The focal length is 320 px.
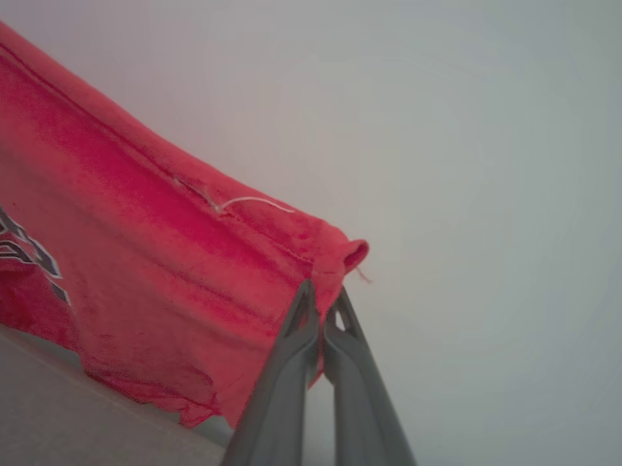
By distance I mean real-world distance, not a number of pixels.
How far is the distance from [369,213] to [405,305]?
0.078 m

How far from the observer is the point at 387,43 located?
242mm

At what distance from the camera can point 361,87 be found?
25.2 cm

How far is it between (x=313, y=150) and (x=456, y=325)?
0.181m

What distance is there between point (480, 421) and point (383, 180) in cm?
22.6

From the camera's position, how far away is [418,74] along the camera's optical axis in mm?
242

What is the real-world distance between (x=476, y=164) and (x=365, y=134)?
88mm

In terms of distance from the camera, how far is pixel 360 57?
247mm

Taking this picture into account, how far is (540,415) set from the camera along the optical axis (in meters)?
0.263

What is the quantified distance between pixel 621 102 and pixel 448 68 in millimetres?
129

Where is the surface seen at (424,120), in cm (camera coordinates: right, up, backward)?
(8.7, 8.7, -24.7)

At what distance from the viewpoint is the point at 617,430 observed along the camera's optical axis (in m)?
0.258

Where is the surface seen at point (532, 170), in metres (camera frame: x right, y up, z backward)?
(0.171, 0.048, -0.244)

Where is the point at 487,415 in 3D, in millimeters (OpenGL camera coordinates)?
(152, -159, -272)

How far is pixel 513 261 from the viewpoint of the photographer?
9.17 inches

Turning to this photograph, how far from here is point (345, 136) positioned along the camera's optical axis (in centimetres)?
26.0

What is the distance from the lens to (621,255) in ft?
0.729

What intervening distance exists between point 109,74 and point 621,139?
41.4cm
